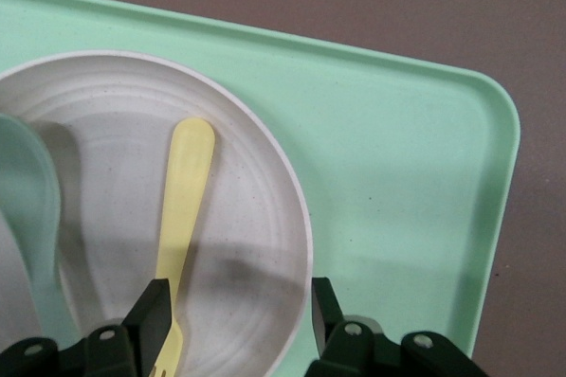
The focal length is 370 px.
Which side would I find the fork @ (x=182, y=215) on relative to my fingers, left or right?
left
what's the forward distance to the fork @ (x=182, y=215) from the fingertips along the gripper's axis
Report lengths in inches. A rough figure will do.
1 in
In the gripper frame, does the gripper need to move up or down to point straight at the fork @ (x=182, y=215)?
up
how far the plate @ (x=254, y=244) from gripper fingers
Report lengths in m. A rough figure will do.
0.04 m
